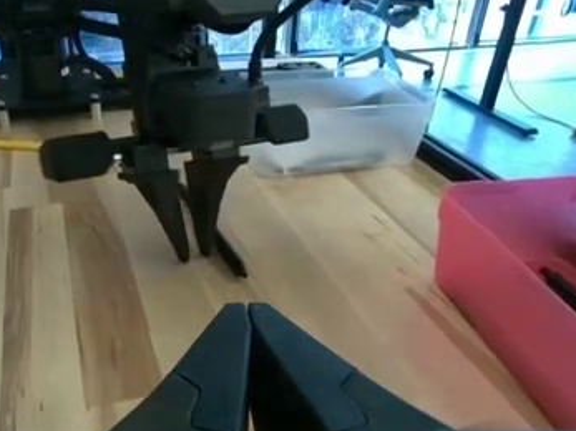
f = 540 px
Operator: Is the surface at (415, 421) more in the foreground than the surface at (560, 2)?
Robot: yes
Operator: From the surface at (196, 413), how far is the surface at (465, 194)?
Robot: The estimated distance from the surface at (465, 194) to the surface at (196, 413) is 14.0 in.
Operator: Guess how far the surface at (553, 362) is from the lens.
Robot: The camera sees the surface at (553, 362) at a depth of 11.7 in.
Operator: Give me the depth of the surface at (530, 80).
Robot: The depth of the surface at (530, 80) is 153.4 in.
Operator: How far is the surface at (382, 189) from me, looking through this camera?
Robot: The surface at (382, 189) sits 20.6 in from the camera.
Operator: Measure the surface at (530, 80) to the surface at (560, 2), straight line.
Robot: The Euclidean distance from the surface at (530, 80) to the surface at (560, 2) measures 37.1 in.
